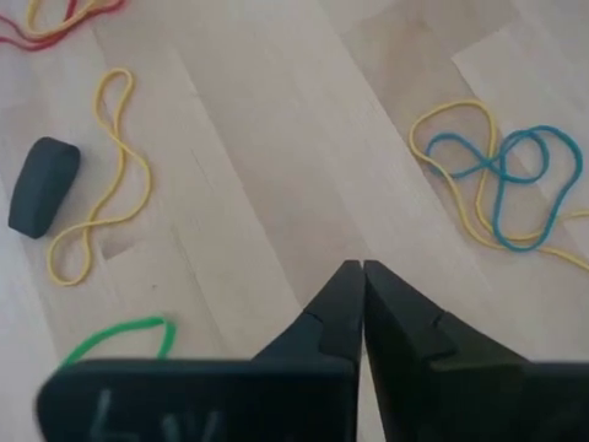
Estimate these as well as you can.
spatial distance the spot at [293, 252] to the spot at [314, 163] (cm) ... 5.2
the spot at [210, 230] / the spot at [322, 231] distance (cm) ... 6.5
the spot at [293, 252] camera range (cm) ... 22.1
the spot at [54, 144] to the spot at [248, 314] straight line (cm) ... 15.6
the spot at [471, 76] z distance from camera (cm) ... 21.8
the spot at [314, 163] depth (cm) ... 22.8
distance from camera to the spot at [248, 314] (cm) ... 22.0
